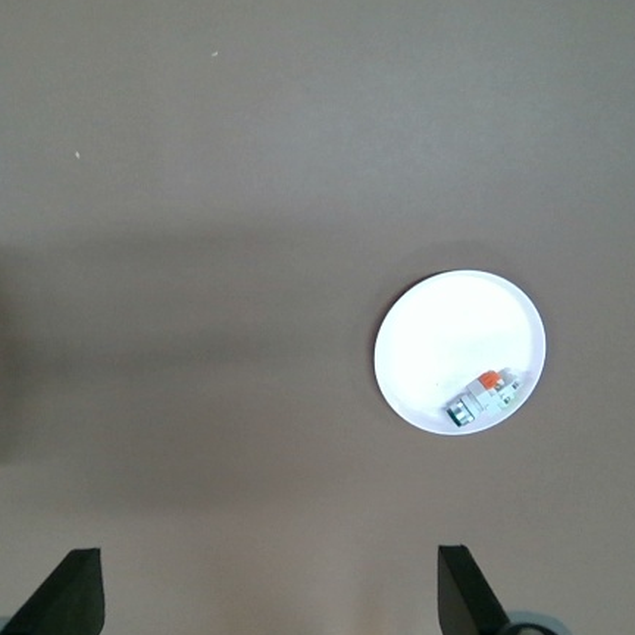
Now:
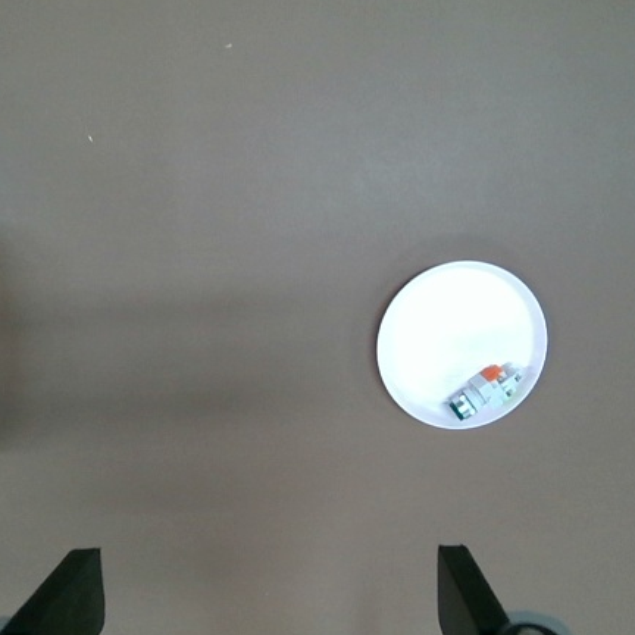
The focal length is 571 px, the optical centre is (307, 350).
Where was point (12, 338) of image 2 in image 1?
[11, 356]
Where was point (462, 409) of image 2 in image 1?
[459, 416]
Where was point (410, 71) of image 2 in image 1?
[404, 74]
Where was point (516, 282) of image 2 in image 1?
[515, 290]
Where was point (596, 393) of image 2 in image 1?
[595, 395]
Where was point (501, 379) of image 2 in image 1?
[499, 387]
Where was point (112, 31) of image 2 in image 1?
[93, 43]
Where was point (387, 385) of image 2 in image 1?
[384, 393]
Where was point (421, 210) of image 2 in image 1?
[417, 218]
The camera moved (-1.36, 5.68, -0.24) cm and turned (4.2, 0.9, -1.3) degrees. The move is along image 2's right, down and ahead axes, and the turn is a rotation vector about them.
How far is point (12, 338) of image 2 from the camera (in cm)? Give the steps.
In image 1: (11, 356)
Lens distortion: small
With the camera's turn undone = (11, 356) rotated by (-4.2, -0.9, 1.3) degrees = (-2, 391)
Disparity in y = 391 − 338 = 53 px
Pixels from centre = 391 − 350 = 41 px
Depth = (focal length × move down − pixels from centre × move ahead) / disparity = (571 × 5.68 − 41 × (-0.24)) / 53 = (3243.28 − (-9.84)) / 53 = 3253.12 / 53 = 61.4 cm
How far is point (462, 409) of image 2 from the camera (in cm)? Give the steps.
In image 1: (459, 416)
Lens distortion: small
With the camera's turn undone = (459, 416) rotated by (-4.2, -0.9, 1.3) degrees = (449, 462)
Disparity in y = 462 − 409 = 53 px
Pixels from centre = 462 − 350 = 112 px
Depth = (focal length × move down − pixels from centre × move ahead) / disparity = (571 × 5.68 − 112 × (-0.24)) / 53 = (3243.28 − (-26.88)) / 53 = 3270.16 / 53 = 61.7 cm
